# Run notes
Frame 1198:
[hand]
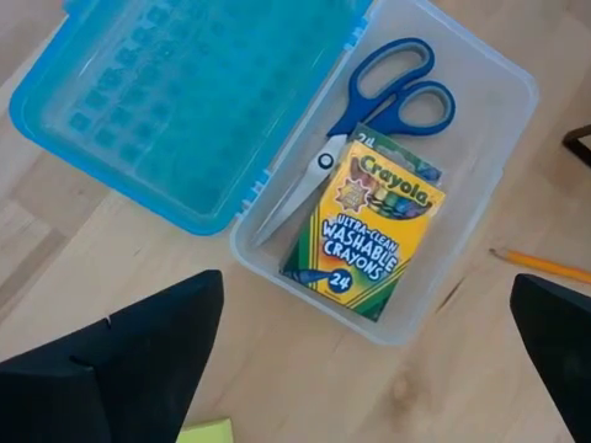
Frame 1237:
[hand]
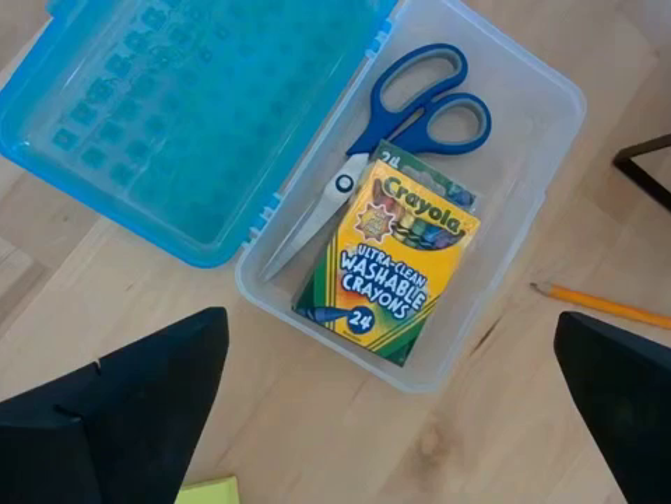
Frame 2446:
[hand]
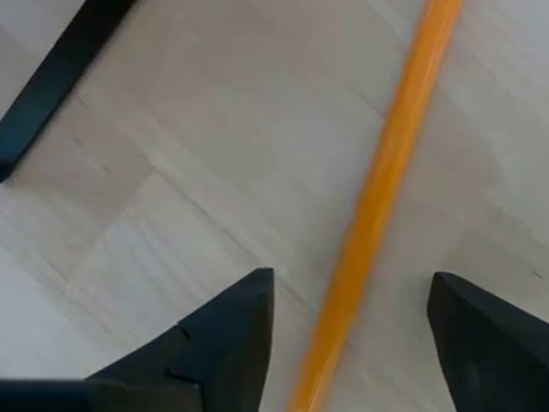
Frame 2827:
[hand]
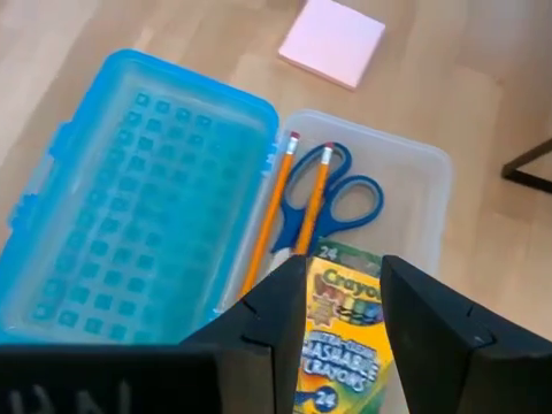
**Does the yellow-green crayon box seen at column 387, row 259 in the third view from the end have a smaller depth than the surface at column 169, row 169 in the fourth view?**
Yes

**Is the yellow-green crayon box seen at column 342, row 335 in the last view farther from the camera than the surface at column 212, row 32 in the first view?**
No

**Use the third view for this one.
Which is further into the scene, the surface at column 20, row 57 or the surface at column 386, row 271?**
surface at column 20, row 57

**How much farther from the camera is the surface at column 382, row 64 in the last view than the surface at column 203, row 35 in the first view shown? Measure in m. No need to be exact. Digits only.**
0.06

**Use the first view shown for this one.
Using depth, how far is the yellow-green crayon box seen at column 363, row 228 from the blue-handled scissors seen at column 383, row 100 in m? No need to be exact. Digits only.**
0.10

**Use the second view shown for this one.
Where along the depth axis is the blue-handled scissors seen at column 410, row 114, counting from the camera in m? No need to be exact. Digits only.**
0.29

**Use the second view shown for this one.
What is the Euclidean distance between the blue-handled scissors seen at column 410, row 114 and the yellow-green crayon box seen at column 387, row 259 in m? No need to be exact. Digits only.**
0.10

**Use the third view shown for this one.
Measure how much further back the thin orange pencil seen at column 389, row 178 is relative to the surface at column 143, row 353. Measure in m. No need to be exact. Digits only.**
0.04

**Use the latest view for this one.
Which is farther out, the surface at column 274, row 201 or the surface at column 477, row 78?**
surface at column 477, row 78

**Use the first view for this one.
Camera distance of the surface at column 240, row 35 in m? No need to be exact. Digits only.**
0.28

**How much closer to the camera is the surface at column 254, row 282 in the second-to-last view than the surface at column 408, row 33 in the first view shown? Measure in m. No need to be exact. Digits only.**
0.20

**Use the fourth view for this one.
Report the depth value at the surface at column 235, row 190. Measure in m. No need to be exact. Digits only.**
0.30

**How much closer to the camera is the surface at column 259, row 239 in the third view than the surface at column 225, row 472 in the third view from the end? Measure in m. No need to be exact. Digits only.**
0.16

